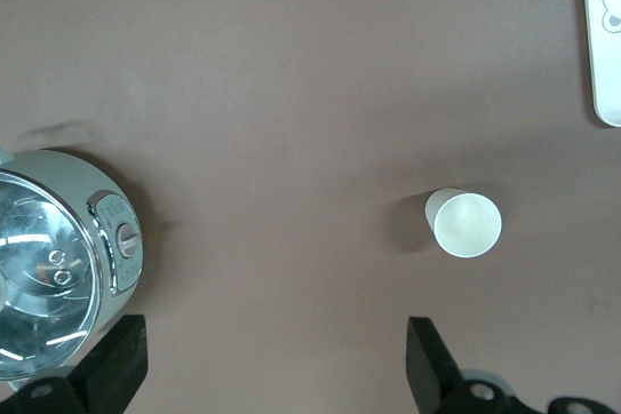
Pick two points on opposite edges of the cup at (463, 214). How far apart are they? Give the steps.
Actual size ≈ 7.7 cm
Edges: (454, 256), (469, 192)
Size in the image = √((469 − 454)² + (256 − 192)²) = 66 px
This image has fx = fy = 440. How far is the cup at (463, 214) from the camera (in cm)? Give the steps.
Distance = focal length × actual size ÷ size in the image = 440 × 7.7 ÷ 66 = 51.3 cm
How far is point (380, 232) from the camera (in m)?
0.597
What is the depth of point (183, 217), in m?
0.598
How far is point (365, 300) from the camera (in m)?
0.613
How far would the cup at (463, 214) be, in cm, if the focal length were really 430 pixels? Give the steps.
Distance = focal length × actual size ÷ size in the image = 430 × 7.7 ÷ 66 = 50.2 cm
